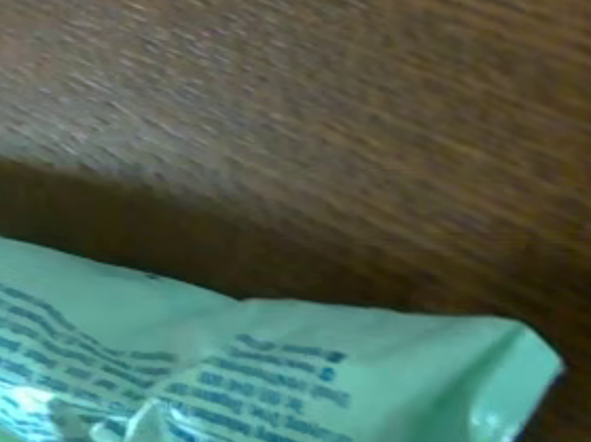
depth at the spot at pixel [157, 15]: 10.9 centimeters
distance the spot at pixel [45, 303] to the spot at pixel [399, 140]: 5.7 centimeters
the spot at pixel [22, 170] vs the spot at pixel [45, 303] nearer: The spot at pixel [45, 303]
the spot at pixel [524, 32] vs the spot at pixel [111, 77] closest: The spot at pixel [524, 32]
the spot at pixel [246, 356] observed depth: 8.4 centimeters
the spot at pixel [524, 32] to the spot at pixel [22, 170] dist: 8.9 centimeters
distance from the spot at pixel [111, 77] to the spot at pixel [157, 15]: 1.4 centimeters
